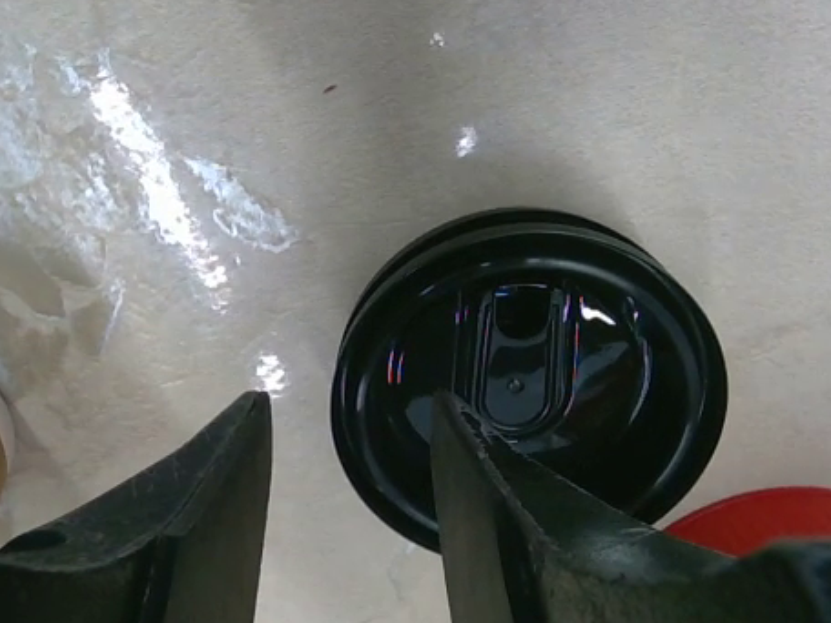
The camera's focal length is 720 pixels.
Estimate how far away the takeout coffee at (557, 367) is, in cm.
16.6
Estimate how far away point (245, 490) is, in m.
0.113
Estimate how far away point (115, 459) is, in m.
0.215
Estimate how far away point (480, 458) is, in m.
0.102
